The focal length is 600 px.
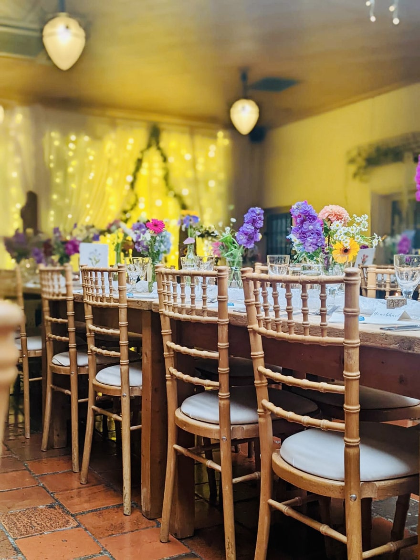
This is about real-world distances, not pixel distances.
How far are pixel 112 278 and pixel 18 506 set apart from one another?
0.93 metres

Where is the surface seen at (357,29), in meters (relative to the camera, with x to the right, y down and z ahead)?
(1.04, -1.77, 4.27)

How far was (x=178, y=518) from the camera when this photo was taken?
202cm

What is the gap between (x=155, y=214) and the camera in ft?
15.3

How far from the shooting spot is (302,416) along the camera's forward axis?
138cm

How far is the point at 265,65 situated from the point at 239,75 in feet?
0.73

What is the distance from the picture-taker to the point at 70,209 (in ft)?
14.0

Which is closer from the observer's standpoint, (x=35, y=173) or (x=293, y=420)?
(x=293, y=420)

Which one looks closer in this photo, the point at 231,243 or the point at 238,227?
the point at 231,243

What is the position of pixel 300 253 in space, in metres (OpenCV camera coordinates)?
(0.30, -0.09, 2.01)

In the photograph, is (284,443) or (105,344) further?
(105,344)

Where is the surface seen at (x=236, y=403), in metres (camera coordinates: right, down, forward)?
(0.08, 0.38, 1.83)

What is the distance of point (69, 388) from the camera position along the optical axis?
3240mm

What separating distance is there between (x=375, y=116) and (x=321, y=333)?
326cm

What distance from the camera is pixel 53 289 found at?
289 centimetres

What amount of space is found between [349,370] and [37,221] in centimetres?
320

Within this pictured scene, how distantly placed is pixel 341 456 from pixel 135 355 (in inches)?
58.5

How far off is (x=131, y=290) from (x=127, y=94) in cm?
223

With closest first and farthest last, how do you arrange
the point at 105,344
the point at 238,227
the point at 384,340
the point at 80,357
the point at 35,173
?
the point at 384,340
the point at 80,357
the point at 105,344
the point at 35,173
the point at 238,227

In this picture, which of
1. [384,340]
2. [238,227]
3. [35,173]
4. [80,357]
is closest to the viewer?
[384,340]

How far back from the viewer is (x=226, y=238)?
7.94ft

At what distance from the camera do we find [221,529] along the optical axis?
6.84 ft

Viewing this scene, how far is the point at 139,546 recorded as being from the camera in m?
1.95
